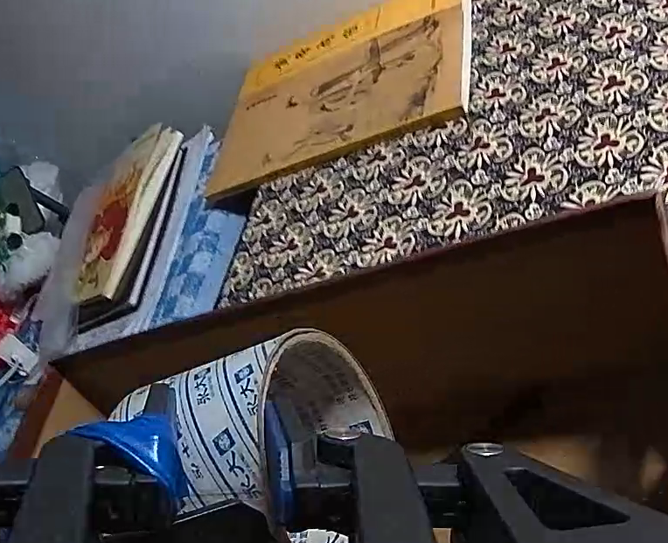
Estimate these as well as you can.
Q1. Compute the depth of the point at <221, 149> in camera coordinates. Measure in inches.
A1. 23.5 in

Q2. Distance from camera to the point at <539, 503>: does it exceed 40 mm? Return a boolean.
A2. true

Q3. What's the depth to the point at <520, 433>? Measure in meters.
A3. 0.281 m

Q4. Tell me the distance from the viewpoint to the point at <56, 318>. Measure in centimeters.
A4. 61.0 cm

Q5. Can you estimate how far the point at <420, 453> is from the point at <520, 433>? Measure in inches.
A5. 2.0 in

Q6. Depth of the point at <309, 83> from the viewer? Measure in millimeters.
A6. 562 mm

